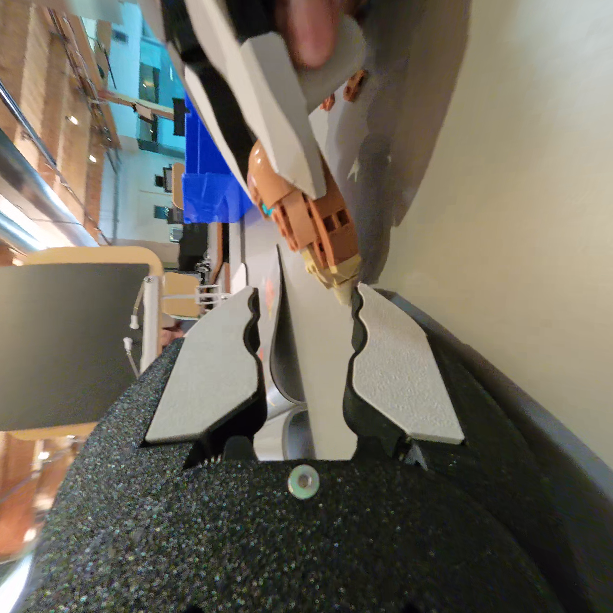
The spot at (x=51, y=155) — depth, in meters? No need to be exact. 4.48 m
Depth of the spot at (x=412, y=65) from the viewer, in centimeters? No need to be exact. 12 cm
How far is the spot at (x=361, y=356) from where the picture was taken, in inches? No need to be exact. 3 in
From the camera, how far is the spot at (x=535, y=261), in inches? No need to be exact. 3 in
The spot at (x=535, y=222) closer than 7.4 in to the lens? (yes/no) Yes
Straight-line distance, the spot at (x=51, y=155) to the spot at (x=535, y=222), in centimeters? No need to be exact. 682 cm
